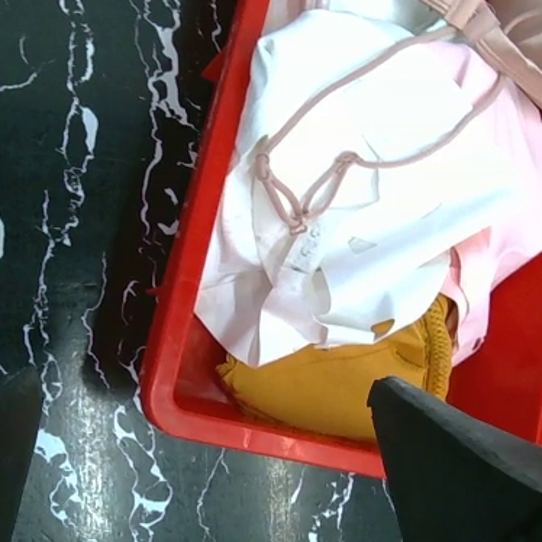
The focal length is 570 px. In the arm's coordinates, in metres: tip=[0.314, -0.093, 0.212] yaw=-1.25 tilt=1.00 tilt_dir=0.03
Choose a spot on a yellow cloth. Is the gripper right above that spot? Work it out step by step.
Yellow cloth: at (316, 389)
Going straight down, the gripper lands at: (68, 365)
Gap right in the picture ≈ 0.155 m
Gap up in the picture ≈ -0.015 m
Picture right, in the arm's axes = (cos(yaw), sin(yaw)) = (cos(-1.25), sin(-1.25)) = (0.315, -0.949)
Picture up, in the arm's axes = (-sin(yaw), cos(yaw)) = (0.949, 0.315)
Move = gap right × picture right + gap up × picture up = 0.155 × (0.315, -0.949) + (-0.015) × (0.949, 0.315) = (0.035, -0.152) m
Goal = tip + move = (0.314, -0.093) + (0.035, -0.152) = (0.349, -0.245) m
Length of the move = √(0.035² + (-0.152)²) = 0.156 m
Lined up (within 0.02 m)? 0.156 ≥ 0.02, so no
